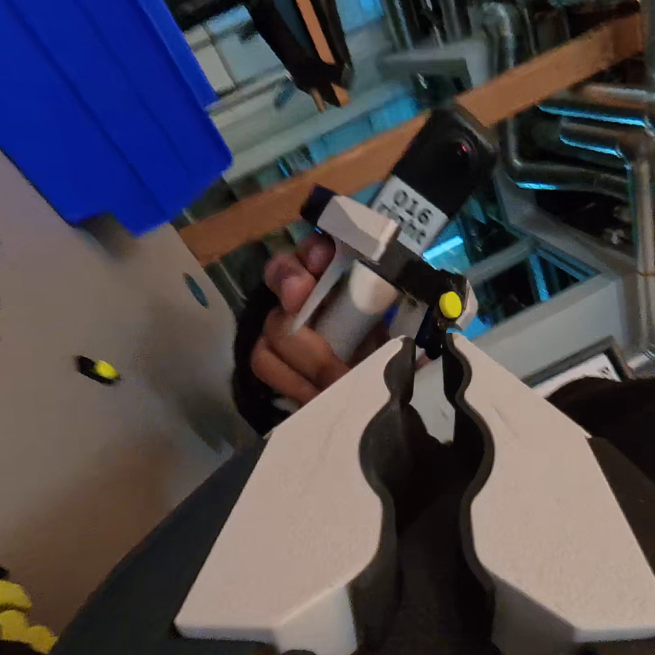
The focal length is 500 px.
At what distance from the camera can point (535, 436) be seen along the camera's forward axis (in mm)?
89

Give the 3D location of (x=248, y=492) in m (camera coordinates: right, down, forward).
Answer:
(-0.012, 0.029, 0.086)

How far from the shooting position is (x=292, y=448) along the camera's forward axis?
0.095 m

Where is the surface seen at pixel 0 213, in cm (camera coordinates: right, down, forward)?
(-14.2, -4.6, 27.9)

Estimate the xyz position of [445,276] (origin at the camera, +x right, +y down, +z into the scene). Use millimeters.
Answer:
(48, -18, 194)

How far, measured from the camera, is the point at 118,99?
30.6 cm

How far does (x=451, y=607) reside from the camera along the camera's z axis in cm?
23.3

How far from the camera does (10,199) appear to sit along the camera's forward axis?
0.975ft

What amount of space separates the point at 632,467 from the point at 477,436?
2.9 cm

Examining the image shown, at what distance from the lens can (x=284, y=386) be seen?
28.8 cm

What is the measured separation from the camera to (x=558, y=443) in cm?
8.6

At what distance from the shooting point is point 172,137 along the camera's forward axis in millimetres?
316

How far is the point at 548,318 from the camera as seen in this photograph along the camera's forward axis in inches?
119.99
